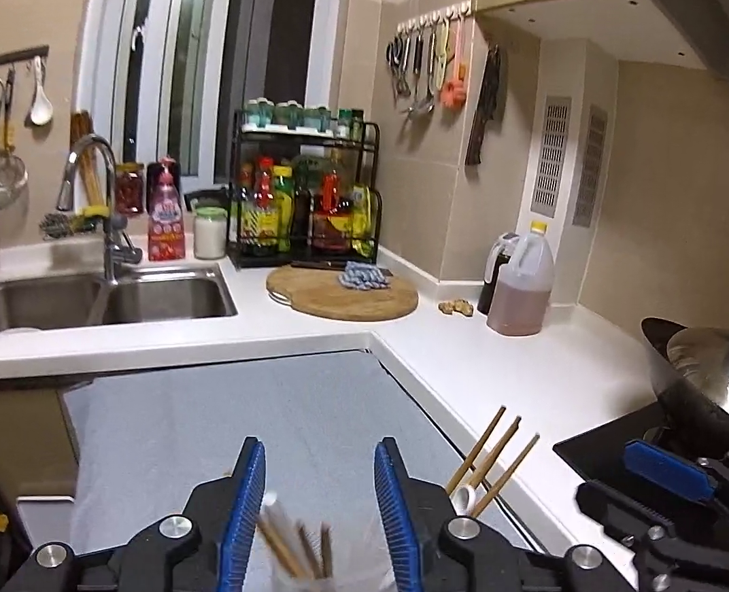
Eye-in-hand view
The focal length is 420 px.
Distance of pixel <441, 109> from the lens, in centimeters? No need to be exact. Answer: 92
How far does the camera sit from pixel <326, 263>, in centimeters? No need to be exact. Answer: 110
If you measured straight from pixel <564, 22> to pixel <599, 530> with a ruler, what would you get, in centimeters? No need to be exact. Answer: 93
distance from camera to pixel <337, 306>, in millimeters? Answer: 849
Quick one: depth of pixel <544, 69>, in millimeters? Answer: 862
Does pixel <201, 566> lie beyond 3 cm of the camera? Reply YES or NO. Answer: YES
